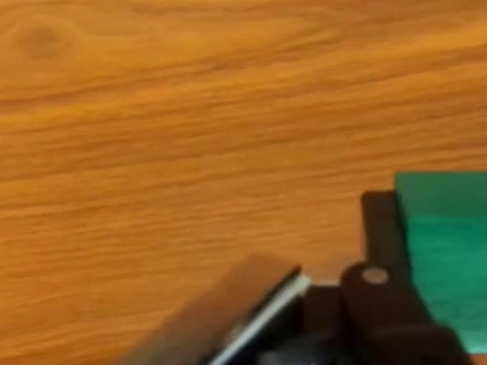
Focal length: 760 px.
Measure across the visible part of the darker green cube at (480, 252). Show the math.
Actual size ≈ 4.0 cm
Opposite edges: (480, 172), (480, 352)
Size in the image = 352 - 172 = 180 px
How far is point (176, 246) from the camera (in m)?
0.328
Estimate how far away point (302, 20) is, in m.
0.299
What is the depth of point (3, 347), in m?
0.346
